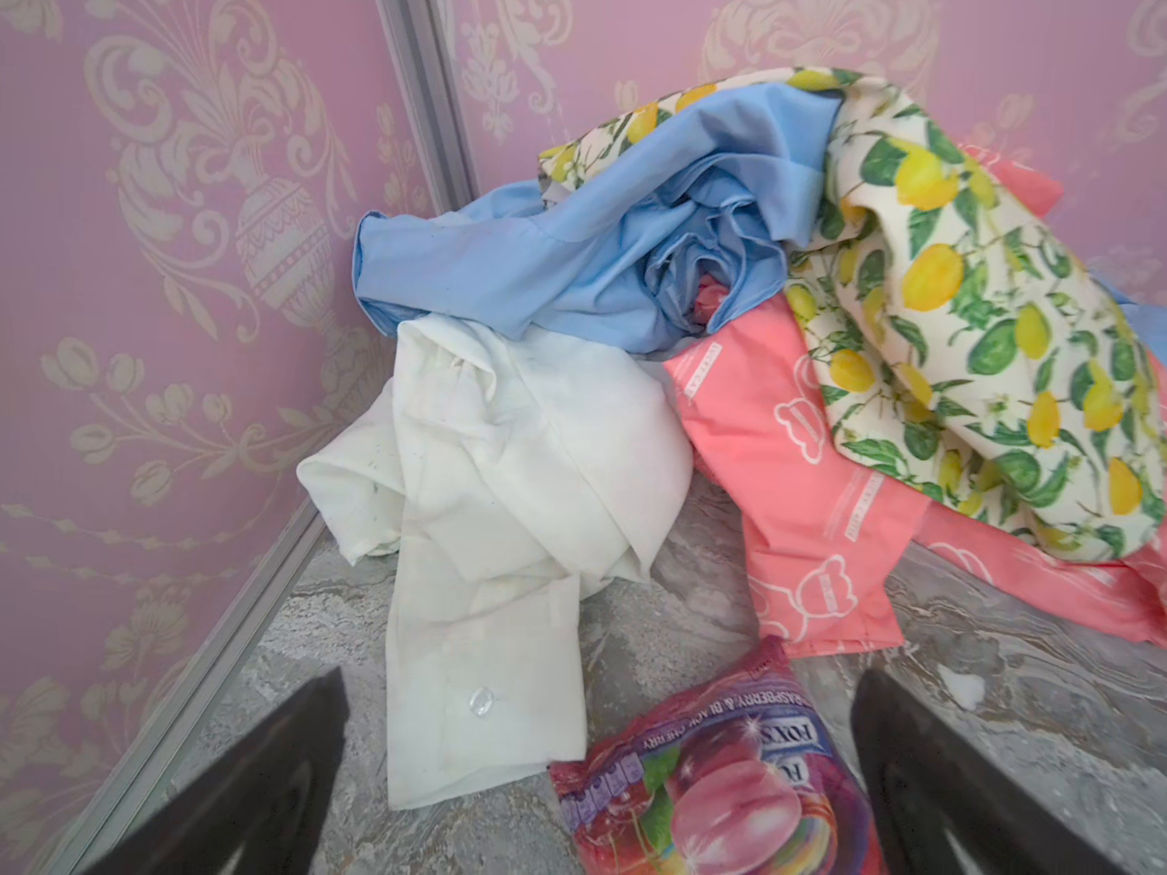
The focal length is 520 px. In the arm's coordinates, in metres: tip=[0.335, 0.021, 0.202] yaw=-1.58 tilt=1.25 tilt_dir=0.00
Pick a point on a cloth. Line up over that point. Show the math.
Cloth: at (514, 463)
Where the gripper would land: (609, 841)
Error right in the picture ≈ -0.049 m
Error up in the picture ≈ 0.156 m
Picture right, in the arm's axes = (cos(yaw), sin(yaw)) = (cos(-1.58), sin(-1.58)) = (-0.009, -1.000)
Picture up, in the arm's axes = (-sin(yaw), cos(yaw)) = (1.000, -0.009)
Move = error right × picture right + error up × picture up = -0.049 × (-0.009, -1.000) + 0.156 × (1.000, -0.009) = (0.156, 0.048) m
Target = tip + move = (0.335, 0.021) + (0.156, 0.048) = (0.491, 0.069) m
Distance to move = √(0.156² + 0.048²) = 0.163 m
Lined up before the move (within 0.02 m)? 0.163 ≥ 0.02, so no
